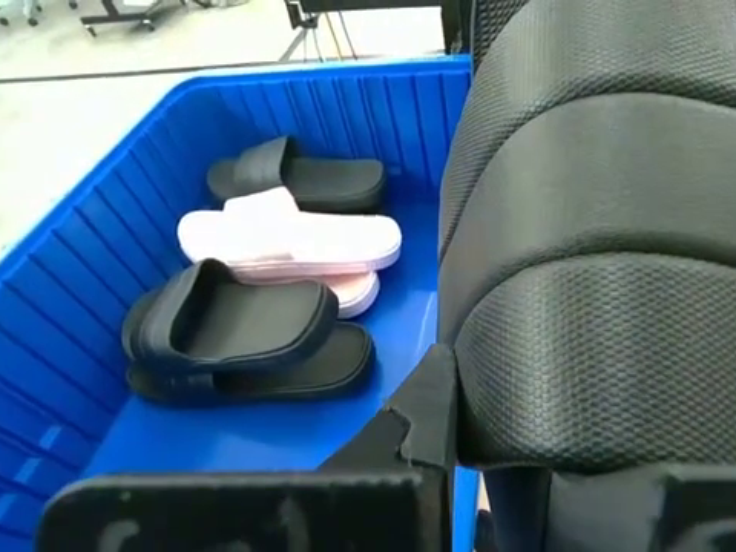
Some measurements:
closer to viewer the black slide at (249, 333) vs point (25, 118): The black slide at (249, 333)
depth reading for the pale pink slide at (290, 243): 0.54 m
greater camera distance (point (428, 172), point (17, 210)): Point (17, 210)
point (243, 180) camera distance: 0.62 m
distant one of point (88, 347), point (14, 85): Point (14, 85)
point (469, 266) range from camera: 0.09 m
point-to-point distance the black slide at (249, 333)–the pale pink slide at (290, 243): 0.13 m
